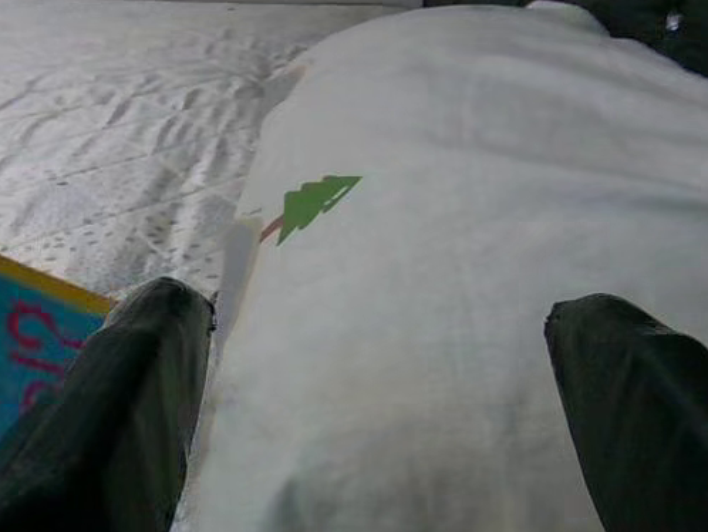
Query: whether the surface at (667, 298) is farther from the viewer than the surface at (509, 202)
(a) Yes
(b) No
Result: b
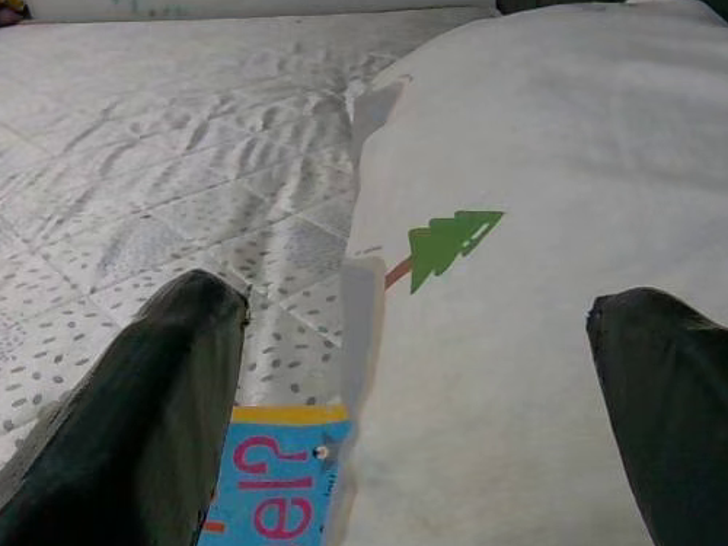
Query: whether the pillow at (562, 299) is farther from the viewer than the surface at (554, 195)
(a) No
(b) Yes
Result: a
